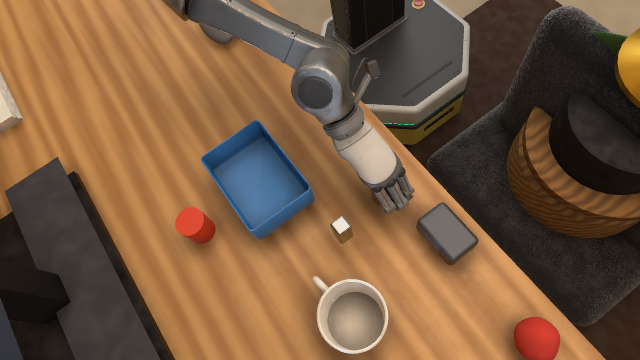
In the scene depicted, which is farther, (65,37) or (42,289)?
(65,37)

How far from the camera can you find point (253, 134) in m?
0.85

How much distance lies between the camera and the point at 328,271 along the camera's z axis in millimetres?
763

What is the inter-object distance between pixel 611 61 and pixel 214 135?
0.93m

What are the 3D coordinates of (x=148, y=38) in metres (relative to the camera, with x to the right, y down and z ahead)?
(-0.399, -0.329, 1.022)

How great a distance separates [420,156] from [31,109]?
1.22m

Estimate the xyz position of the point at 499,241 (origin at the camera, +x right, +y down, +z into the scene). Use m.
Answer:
(0.577, 0.198, 1.412)

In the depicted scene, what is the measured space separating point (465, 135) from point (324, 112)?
1046mm

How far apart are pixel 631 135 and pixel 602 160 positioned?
0.09 m

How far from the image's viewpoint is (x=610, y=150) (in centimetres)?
106.1

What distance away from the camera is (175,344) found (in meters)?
0.75

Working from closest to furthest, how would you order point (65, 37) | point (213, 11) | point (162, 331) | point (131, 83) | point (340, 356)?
point (213, 11) → point (340, 356) → point (162, 331) → point (131, 83) → point (65, 37)

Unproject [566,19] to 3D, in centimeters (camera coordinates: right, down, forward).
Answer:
(60.6, -39.4, 107.9)

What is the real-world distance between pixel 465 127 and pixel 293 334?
1197 mm

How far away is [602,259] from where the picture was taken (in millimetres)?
1323

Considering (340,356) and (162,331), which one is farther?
(162,331)

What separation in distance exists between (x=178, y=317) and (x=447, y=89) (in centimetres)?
109.2

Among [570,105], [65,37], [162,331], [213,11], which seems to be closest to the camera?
[213,11]

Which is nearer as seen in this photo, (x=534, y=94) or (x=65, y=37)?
(x=65, y=37)

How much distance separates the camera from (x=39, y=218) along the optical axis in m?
0.84

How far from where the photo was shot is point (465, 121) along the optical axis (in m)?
1.67

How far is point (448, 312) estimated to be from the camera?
713 mm

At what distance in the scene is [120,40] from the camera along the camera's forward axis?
3.382 ft
